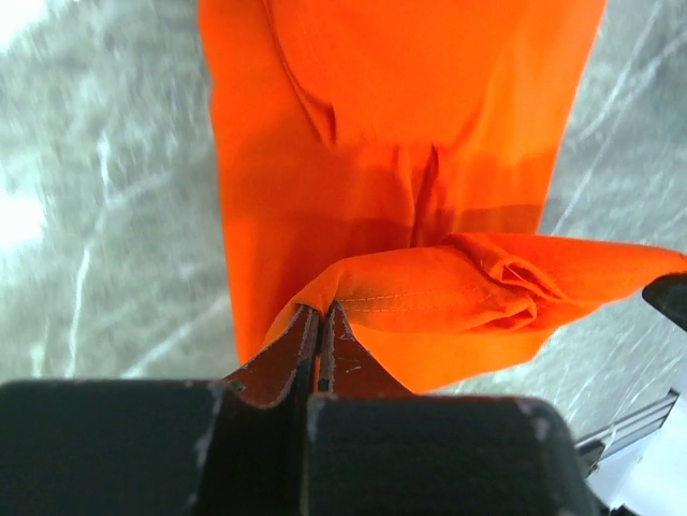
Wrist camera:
At what distance from the camera does pixel <451, 137> appear in cm?
Answer: About 22.2cm
Along the viewing direction, how far away is pixel <637, 177> in cm?
Answer: About 33.8cm
Am I right that pixel <441, 223> is closer to the camera than pixel <556, 402>, or not? Yes or no?
Answer: Yes
Pick the farther one: pixel <384, 371> or pixel <601, 283>.
Answer: Pixel <601, 283>
distance camera pixel <393, 171>
Use cm.
Answer: About 21.7cm
How far apart are pixel <441, 223> and pixel <601, 283> in real space, point to point in cm?
Answer: About 8.6cm
